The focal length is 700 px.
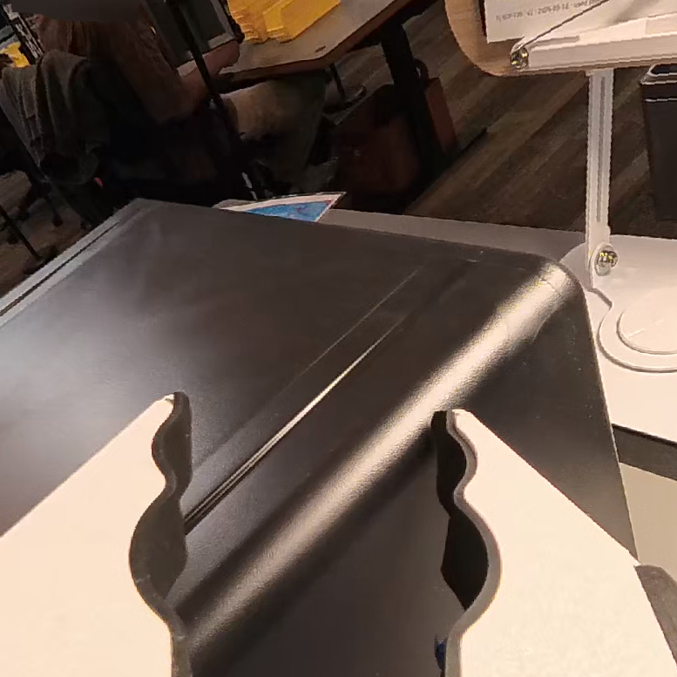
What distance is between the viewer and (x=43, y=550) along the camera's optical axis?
3.48 inches

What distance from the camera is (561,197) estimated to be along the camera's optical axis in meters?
2.387

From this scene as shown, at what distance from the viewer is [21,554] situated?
0.287 feet

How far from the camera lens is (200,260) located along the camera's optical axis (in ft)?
0.894

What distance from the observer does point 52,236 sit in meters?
4.510

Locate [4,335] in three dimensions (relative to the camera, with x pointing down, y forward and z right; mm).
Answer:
(3, 297, -141)

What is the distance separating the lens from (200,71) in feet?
7.259

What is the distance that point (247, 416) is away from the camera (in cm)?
18.1

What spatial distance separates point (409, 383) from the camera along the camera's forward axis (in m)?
0.166

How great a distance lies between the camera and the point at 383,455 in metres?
0.155
